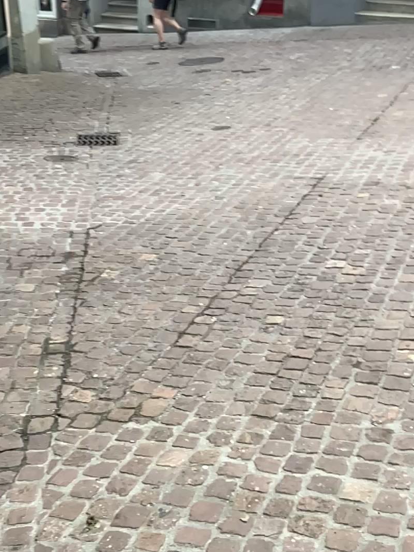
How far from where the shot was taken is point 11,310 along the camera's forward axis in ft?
13.0

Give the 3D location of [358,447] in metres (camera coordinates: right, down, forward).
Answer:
(0.49, 0.56, 2.67)

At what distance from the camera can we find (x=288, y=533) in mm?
2305

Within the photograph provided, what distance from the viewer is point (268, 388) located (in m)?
3.11

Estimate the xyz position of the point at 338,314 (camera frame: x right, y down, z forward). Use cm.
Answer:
(59, 17, 369)

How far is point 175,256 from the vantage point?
15.2 feet

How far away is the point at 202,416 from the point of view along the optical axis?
2.96m

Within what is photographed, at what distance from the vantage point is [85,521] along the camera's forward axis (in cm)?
244

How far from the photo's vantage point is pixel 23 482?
2649 mm

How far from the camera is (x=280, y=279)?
4.17 metres

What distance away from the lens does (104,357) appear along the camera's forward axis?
3.48 metres

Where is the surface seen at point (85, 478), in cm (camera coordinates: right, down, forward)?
(-40, 66, 265)
